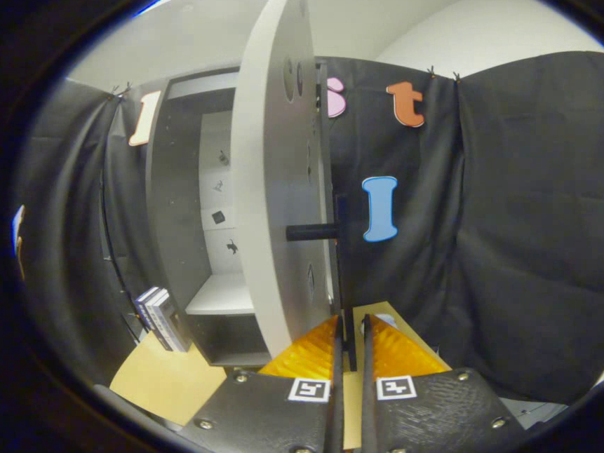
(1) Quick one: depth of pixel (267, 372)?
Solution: 7.7 centimeters.
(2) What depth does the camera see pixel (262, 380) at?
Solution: 6.7 centimeters.
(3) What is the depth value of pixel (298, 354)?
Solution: 9.1 centimeters.
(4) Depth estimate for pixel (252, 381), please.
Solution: 6.6 centimeters.
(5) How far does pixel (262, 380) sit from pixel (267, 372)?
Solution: 1.1 centimeters.
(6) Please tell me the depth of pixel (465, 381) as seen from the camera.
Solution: 4.6 centimeters.
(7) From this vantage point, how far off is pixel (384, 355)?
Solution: 8.1 centimeters.
